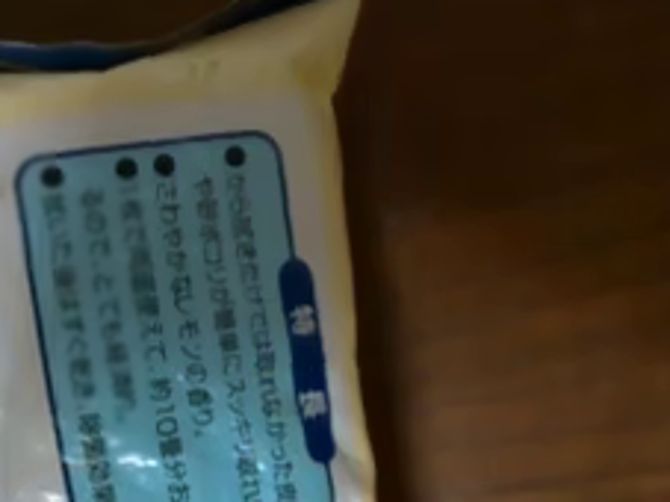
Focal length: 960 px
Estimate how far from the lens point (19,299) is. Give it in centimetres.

13 centimetres

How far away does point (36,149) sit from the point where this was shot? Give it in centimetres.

13 centimetres

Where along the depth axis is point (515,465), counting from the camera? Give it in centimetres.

16 centimetres

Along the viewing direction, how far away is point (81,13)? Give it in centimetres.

17 centimetres

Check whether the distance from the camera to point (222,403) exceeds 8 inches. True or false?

false

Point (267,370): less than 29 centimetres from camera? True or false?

true

